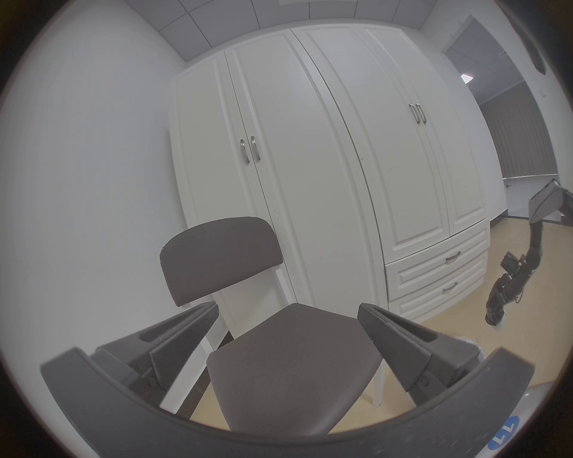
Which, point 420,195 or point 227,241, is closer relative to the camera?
point 227,241

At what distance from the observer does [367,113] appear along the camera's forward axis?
507 mm

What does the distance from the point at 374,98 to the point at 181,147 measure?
3.023 feet

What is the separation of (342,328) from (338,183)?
484 mm

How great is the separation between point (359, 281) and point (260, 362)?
484 mm

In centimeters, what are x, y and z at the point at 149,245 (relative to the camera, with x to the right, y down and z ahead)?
(-67.0, 7.6, 60.2)

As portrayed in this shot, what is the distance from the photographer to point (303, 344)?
1.081 feet

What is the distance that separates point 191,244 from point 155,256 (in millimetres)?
450

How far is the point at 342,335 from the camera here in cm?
32.0

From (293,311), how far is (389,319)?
48.8 centimetres

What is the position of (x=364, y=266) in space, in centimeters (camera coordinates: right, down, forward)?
(32.5, 15.2, 58.6)

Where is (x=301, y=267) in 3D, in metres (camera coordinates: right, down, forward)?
(0.062, 0.152, 0.615)

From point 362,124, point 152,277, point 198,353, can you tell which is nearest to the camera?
point 362,124

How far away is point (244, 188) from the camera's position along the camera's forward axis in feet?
1.97

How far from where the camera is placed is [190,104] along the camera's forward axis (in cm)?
58.0

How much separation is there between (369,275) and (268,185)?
0.56m

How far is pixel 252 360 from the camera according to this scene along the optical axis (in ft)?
1.00

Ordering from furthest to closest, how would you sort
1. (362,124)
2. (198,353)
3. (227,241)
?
(198,353)
(362,124)
(227,241)

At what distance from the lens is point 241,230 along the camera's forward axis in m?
0.50

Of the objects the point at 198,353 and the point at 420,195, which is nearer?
the point at 420,195

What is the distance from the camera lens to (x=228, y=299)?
665mm

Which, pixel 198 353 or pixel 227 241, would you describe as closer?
pixel 227 241

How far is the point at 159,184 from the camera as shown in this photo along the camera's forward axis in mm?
744
